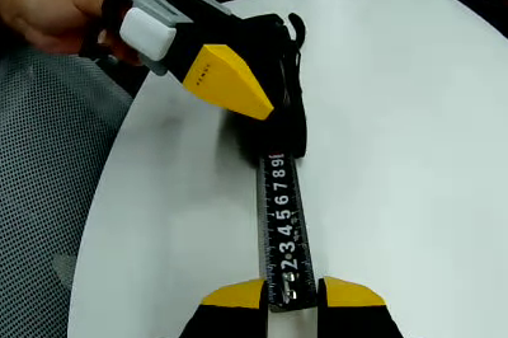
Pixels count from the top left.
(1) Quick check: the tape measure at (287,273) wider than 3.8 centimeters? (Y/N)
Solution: N
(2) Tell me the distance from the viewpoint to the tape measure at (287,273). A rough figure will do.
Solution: Close to 11 centimeters.
